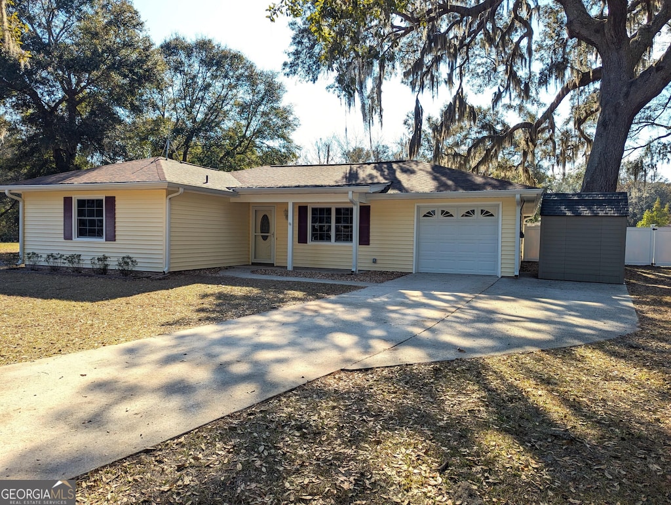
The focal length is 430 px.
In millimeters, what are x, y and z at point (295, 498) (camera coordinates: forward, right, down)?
(2287, -215, 1313)

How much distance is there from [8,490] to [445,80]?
1703 centimetres

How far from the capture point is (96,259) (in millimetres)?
12266

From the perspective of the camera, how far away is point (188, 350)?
4820mm

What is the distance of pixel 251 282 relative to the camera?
35.1 feet

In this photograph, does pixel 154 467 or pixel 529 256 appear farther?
pixel 529 256

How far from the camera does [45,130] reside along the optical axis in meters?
19.3

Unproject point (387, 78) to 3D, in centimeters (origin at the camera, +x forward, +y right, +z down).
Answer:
(1795, 218, -731)

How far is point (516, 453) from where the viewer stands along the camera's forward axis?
2.73 metres

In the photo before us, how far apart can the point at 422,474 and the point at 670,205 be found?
59.6m

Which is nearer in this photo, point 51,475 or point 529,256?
point 51,475

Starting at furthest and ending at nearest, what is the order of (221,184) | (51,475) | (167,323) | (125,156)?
(125,156) → (221,184) → (167,323) → (51,475)

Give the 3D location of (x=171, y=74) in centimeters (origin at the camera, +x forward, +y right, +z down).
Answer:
(2844, -1090, -1179)

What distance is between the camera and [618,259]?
11.1 metres

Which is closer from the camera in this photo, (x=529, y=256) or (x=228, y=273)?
(x=228, y=273)

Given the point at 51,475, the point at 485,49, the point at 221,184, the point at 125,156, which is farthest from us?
the point at 125,156

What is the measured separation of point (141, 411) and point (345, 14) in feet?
28.1

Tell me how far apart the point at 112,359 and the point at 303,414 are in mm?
2390

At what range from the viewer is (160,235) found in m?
11.6

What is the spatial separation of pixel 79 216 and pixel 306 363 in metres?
11.3

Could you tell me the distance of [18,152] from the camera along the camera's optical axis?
2039cm

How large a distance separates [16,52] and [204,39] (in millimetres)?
22160

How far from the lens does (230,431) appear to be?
296 centimetres
